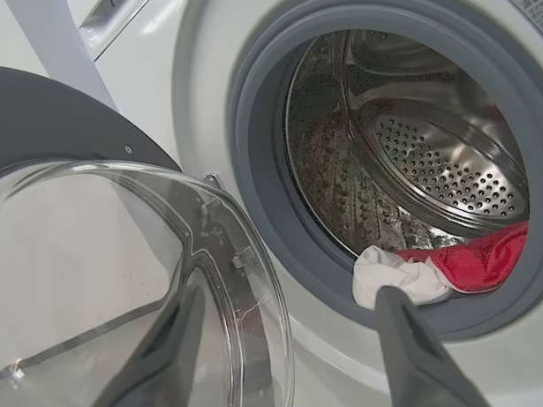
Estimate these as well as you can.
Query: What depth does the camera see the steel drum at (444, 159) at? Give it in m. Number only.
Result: 0.658
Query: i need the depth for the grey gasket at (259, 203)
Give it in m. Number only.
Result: 0.475
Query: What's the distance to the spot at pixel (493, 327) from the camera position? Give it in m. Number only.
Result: 0.357
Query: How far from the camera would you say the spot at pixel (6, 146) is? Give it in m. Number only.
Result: 0.274
